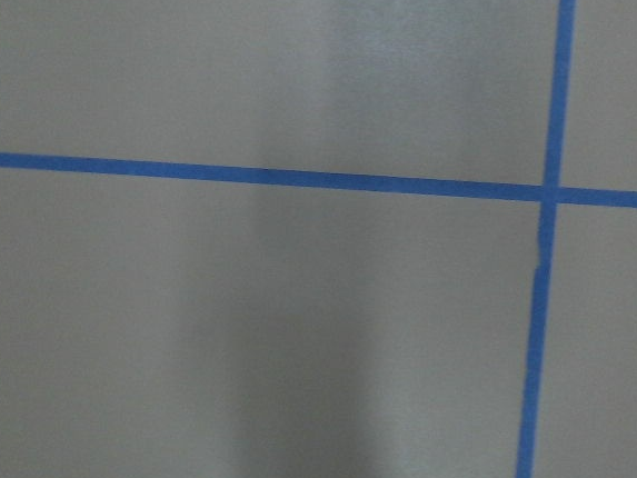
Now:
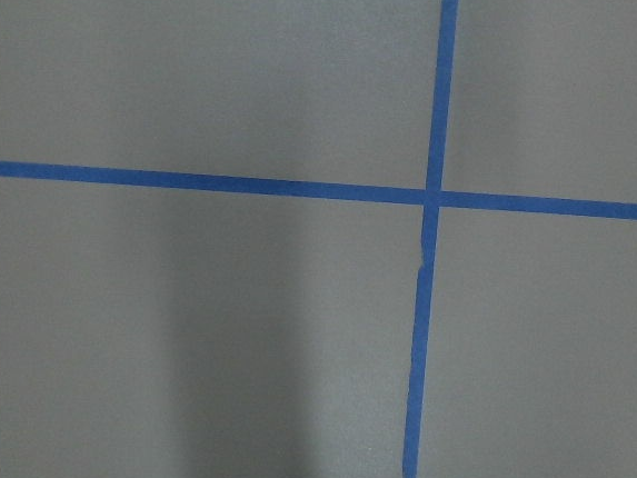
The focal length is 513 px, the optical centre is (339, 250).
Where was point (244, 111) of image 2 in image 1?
[406, 111]
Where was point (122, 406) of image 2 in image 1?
[280, 428]
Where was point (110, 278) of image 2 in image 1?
[268, 289]
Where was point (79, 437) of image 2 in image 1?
[233, 463]
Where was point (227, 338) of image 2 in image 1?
[392, 352]
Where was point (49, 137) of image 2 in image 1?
[207, 146]
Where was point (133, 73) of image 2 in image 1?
[292, 79]
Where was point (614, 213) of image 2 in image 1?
out of view
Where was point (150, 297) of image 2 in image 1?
[309, 308]
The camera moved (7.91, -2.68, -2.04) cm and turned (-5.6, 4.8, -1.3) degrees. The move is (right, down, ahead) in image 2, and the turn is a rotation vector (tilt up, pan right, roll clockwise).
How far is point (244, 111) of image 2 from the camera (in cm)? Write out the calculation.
In image 1: (406, 111)
Lens distortion: small
Corrected for the turn = (406, 111) rotated by (5.6, -4.8, 1.3) degrees = (368, 58)
Disparity in x = 368 - 244 = 124 px
Pixels from centre = 368 - 339 = 29 px
Depth = (focal length * move right - pixels from centre * move ahead) / disparity = (513 * 7.91 - 29 * (-2.04)) / 124 = (4057.83 - (-59.16)) / 124 = 4116.99 / 124 = 33.2 cm
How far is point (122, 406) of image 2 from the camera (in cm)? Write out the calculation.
In image 1: (280, 428)
Lens distortion: small
Corrected for the turn = (280, 428) rotated by (5.6, -4.8, 1.3) degrees = (235, 374)
Disparity in x = 235 - 122 = 113 px
Pixels from centre = 235 - 339 = -104 px
Depth = (focal length * move right - pixels from centre * move ahead) / disparity = (513 * 7.91 - (-104) * (-2.04)) / 113 = (4057.83 - 212.16) / 113 = 3845.67 / 113 = 34.0 cm
